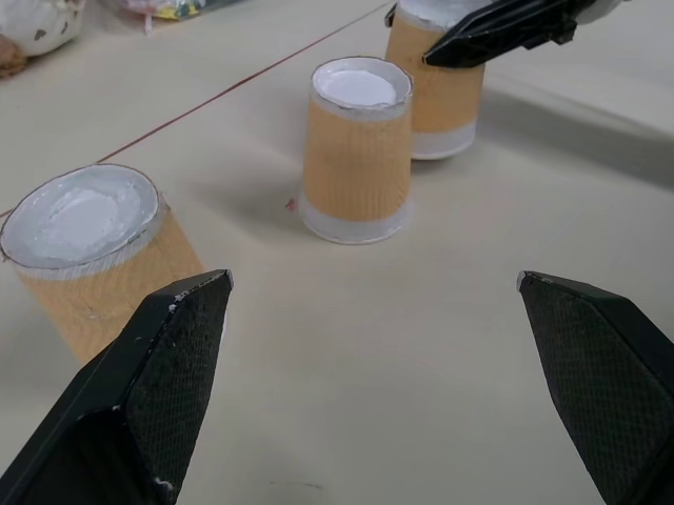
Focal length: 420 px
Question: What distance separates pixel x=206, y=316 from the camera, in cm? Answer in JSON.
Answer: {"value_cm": 8.6}

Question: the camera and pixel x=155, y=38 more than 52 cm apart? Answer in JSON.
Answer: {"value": false}

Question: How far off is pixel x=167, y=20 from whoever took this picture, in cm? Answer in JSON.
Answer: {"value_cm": 43.4}

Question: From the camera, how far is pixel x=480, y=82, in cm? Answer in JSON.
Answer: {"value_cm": 25.9}

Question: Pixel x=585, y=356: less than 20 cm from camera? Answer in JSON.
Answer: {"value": true}

